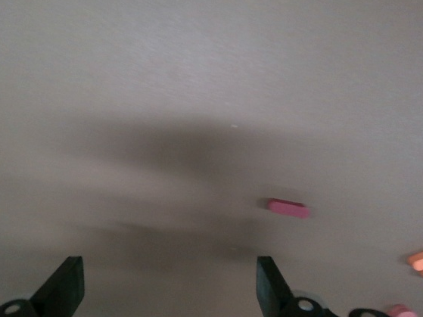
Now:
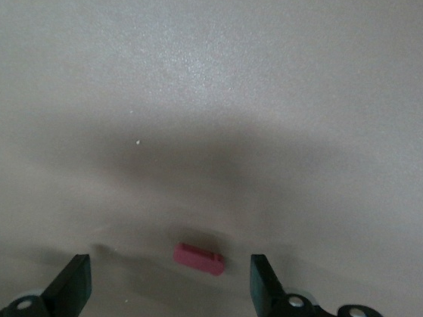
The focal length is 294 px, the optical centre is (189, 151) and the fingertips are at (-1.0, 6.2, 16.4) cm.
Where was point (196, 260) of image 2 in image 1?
[287, 209]
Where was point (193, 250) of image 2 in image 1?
[283, 202]
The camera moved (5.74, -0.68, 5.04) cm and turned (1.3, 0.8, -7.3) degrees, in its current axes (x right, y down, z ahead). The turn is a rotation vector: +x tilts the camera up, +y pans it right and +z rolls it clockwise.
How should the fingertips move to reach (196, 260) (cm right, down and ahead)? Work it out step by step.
Match in image 1: (287, 209)
Lens distortion: small
Corrected for the turn = (287, 209) rotated by (-1.3, -0.8, 7.3) degrees = (274, 227)
Disparity in x = 274 - 196 = 78 px
Pixels from centre = 274 - 189 = 85 px
Depth = (focal length · move right - pixels from centre · move ahead) / disparity = (294 · 5.74 - 85 · 5.04) / 78 = (1687.56 - 428.4) / 78 = 1259.16 / 78 = 16.1 cm
Right of the camera = (x - centre x) · depth / focal length = (196 - 189) · 16.1 / 294 = 0.4 cm
Down from the camera = (y - centre y) · depth / focal length = (260 - 151) · 16.1 / 294 = 6.0 cm
Offset = (right, down, depth) - fingertips = (0.4, 6.0, 16.1) - (-1.0, 6.2, 16.4) = (1.4, -0.2, -0.3) cm
Is that point where the fingertips would close? yes
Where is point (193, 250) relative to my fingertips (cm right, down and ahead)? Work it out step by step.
Match in image 1: (283, 202)
Lens distortion: small
Corrected for the turn = (283, 202) rotated by (-1.3, -0.8, 7.3) degrees = (271, 220)
Disparity in x = 271 - 193 = 78 px
Pixels from centre = 271 - 189 = 82 px
Depth = (focal length · move right - pixels from centre · move ahead) / disparity = (294 · 5.74 - 82 · 5.04) / 78 = (1687.56 - 413.28) / 78 = 1274.28 / 78 = 16.3 cm
Right of the camera = (x - centre x) · depth / focal length = (193 - 189) · 16.3 / 294 = 0.2 cm
Down from the camera = (y - centre y) · depth / focal length = (250 - 151) · 16.3 / 294 = 5.5 cm
Offset = (right, down, depth) - fingertips = (0.2, 5.5, 16.3) - (-1.0, 6.2, 16.4) = (1.2, -0.7, -0.1) cm
Is that point where the fingertips would close? yes
